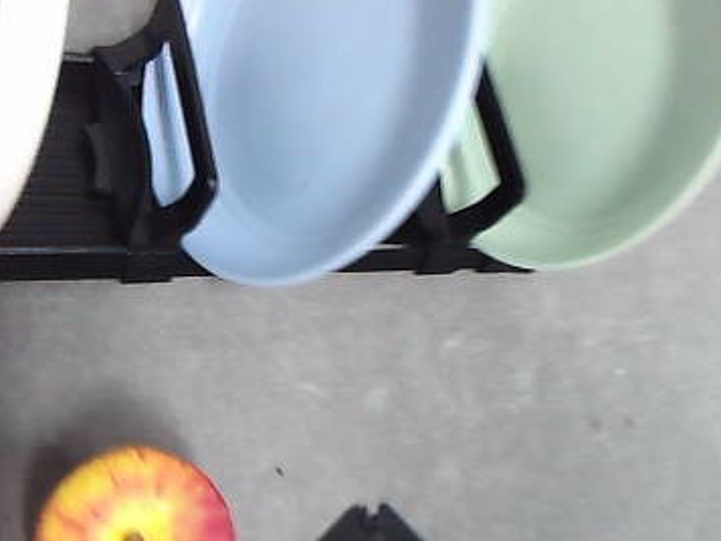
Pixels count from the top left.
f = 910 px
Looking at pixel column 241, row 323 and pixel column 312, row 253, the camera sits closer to pixel column 312, row 253.
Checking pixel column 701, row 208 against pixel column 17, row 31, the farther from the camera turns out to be pixel column 701, row 208.
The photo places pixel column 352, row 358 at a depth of 18.1 inches.
